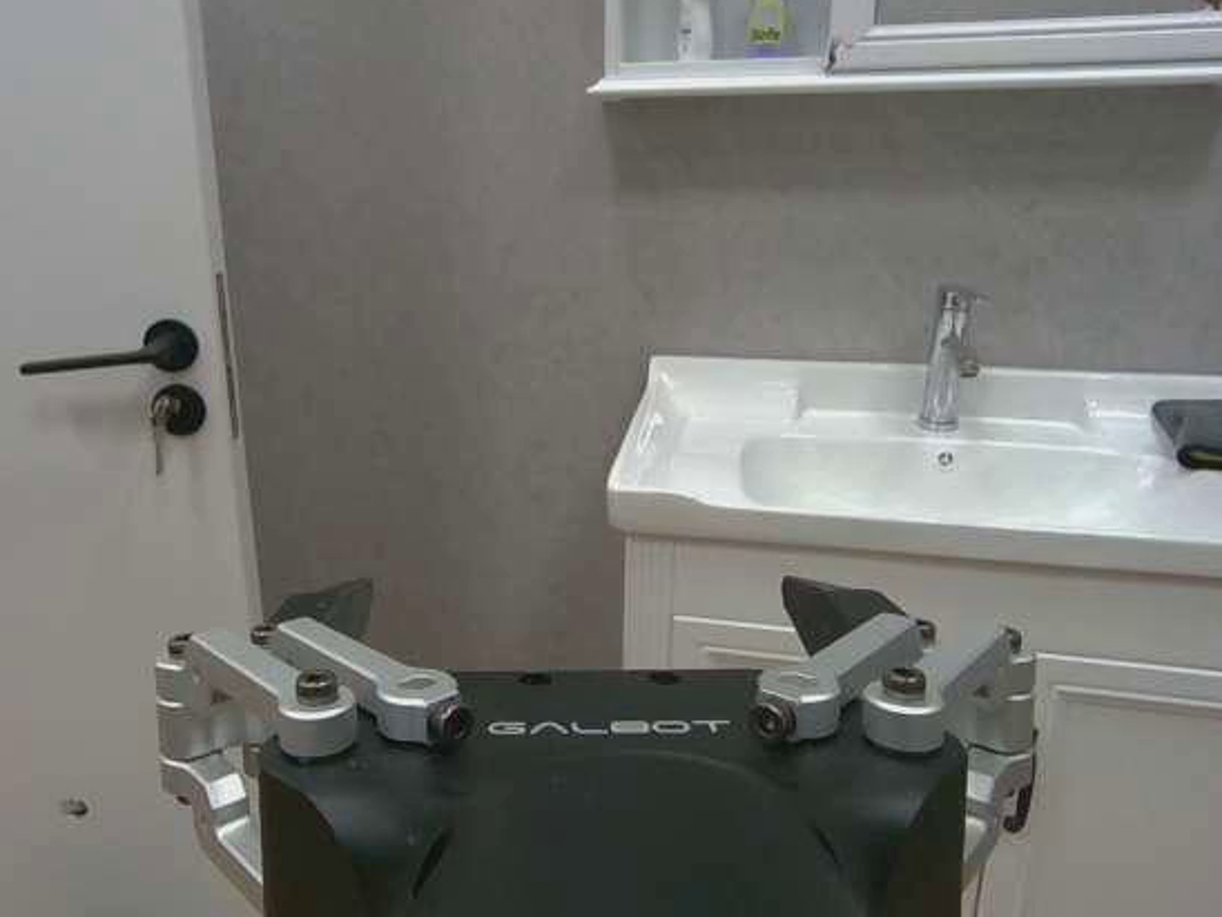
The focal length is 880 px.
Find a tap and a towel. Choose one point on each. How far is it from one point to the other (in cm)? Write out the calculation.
Tap: at (955, 360), depth ≈ 111.6 cm
Towel: at (1203, 431), depth ≈ 102.9 cm
Difference across the image ≈ 27.1 cm
Depth difference = 111.6 - 102.9 = 8.7 cm
Straight-line distance = sqrt(difference across the image^2 + depth difference^2) = sqrt(27.1^2 + 8.7^2) = 28.5 cm
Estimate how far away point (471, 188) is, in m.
1.285
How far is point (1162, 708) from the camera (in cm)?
80.6
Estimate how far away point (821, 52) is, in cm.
113.3
